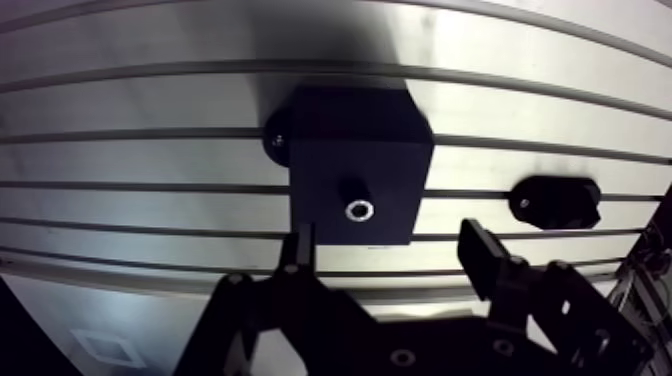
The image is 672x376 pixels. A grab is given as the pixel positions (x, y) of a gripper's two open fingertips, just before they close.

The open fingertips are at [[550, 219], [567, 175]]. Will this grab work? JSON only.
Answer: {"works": true}

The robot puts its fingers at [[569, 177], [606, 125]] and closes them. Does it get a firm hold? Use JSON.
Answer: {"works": false, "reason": "misses"}

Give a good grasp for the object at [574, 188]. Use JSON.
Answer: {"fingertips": [[536, 231], [580, 165]]}

